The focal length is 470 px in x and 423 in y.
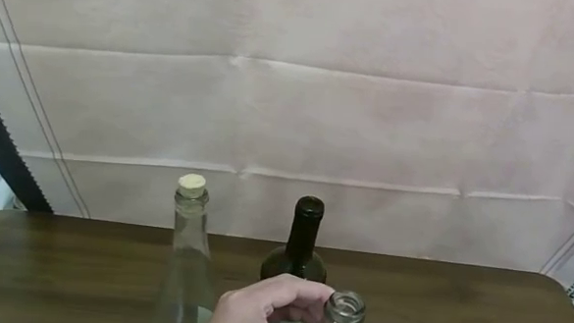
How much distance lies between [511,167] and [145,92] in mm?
517

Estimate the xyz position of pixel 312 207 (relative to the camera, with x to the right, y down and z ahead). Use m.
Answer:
(0.025, 0.050, 0.447)

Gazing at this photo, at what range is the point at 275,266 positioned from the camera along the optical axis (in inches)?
19.75

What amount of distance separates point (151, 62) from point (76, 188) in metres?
0.29

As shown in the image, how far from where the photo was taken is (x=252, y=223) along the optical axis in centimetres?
76.9

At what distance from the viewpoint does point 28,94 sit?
0.59 meters

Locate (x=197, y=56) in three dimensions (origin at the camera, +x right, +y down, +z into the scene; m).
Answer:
(-0.106, -0.136, 0.568)

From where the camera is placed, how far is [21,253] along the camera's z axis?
0.72 m

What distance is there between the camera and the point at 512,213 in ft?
2.40

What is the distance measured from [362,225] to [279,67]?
0.33 m

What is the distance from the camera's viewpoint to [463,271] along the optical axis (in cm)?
82.3

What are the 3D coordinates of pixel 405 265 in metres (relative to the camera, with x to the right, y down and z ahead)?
(0.209, 0.205, 0.803)

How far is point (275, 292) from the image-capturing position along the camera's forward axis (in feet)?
1.08

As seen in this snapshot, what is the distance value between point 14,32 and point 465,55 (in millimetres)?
504

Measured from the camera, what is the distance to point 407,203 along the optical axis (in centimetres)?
71.8

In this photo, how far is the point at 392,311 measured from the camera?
704 mm
